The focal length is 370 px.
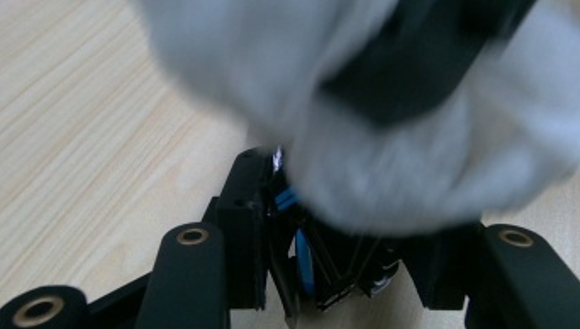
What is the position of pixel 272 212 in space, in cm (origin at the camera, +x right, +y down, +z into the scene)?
(-0.4, 1.1, 8.5)

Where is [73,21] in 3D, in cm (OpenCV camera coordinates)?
(-14.1, -9.4, 23.9)

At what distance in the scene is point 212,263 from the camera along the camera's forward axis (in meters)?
0.063

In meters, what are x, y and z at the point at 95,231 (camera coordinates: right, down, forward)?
(-0.077, 0.027, 0.149)

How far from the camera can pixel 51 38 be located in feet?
0.756

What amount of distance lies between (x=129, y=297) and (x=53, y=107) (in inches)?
6.60

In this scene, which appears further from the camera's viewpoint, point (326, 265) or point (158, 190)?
point (158, 190)

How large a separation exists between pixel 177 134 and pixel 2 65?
135mm

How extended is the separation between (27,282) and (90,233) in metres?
0.026

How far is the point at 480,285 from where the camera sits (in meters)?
0.069

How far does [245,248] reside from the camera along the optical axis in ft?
0.249

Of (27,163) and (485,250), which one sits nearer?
(485,250)

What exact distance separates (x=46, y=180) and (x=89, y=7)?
14.2cm

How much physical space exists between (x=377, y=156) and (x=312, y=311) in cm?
7.6

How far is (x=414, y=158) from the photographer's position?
0.064 meters

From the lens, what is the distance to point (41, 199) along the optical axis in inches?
6.32

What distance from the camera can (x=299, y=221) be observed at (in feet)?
0.276

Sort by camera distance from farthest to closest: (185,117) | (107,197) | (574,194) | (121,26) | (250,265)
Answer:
1. (121,26)
2. (185,117)
3. (107,197)
4. (574,194)
5. (250,265)

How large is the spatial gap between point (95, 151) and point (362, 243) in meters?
0.142

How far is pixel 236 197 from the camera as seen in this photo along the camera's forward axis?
0.252ft

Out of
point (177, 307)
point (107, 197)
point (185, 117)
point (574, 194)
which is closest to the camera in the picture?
point (177, 307)

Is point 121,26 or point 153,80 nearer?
point 153,80

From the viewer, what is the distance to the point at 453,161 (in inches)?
2.47
